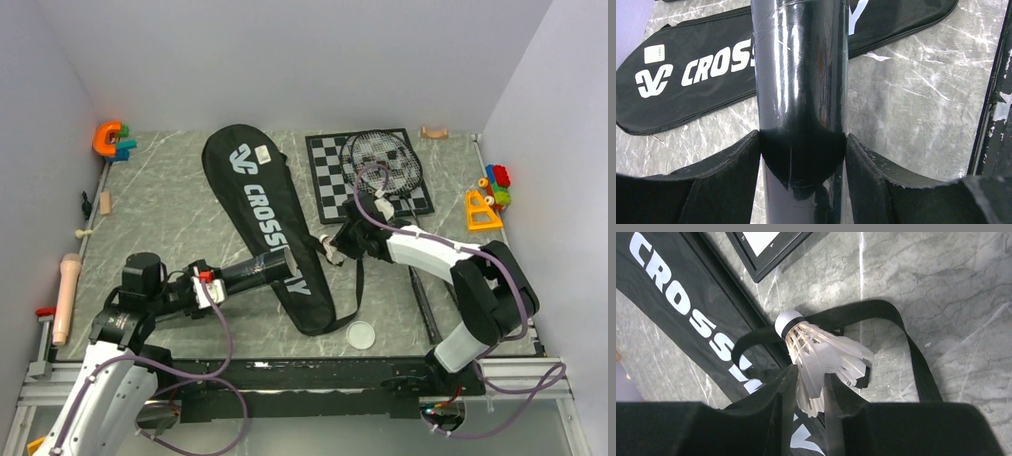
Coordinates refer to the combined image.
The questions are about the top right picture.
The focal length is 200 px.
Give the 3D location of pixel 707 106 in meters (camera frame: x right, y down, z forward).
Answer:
(-0.189, -0.013, 0.355)

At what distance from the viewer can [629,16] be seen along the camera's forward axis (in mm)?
479

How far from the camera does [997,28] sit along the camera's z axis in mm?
213

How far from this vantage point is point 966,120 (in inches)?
8.25

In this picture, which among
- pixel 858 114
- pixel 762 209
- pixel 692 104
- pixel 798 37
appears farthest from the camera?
pixel 692 104

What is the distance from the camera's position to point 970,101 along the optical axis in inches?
8.30

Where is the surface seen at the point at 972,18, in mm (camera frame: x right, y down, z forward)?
(178, -106, 224)

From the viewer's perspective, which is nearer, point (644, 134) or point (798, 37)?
point (798, 37)

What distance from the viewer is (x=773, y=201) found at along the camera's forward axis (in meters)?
0.138

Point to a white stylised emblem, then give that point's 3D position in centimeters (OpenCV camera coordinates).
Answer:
(654, 80), at (-34.4, -7.1, 43.0)

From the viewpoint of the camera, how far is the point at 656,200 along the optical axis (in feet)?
0.164

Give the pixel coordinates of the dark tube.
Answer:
(800,70)

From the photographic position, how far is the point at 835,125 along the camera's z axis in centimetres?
12.9

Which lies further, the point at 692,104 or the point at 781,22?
the point at 692,104

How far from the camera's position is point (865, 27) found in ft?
0.857

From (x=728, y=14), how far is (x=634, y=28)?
30.6 cm

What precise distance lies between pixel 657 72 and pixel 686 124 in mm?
155

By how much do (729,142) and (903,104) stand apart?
0.885ft

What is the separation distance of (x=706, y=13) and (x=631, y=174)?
1.228 feet
